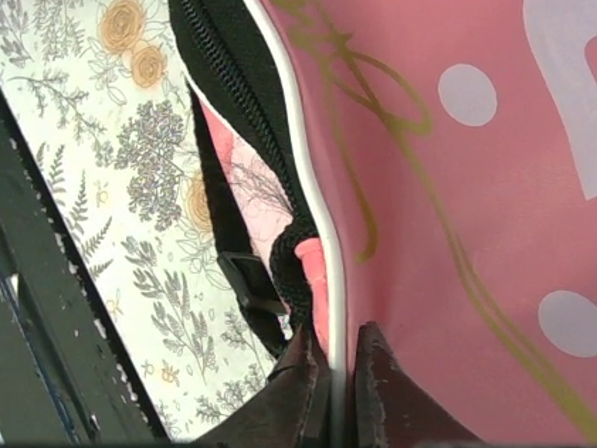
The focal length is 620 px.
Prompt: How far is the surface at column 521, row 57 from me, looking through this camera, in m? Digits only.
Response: 0.178

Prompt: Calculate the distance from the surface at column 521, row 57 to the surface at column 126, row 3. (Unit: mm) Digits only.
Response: 326

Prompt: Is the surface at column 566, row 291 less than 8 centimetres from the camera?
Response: no

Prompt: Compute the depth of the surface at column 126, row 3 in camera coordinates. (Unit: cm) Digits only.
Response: 43.1

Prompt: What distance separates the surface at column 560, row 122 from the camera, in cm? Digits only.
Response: 17.3

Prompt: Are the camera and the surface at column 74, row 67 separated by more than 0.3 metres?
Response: yes

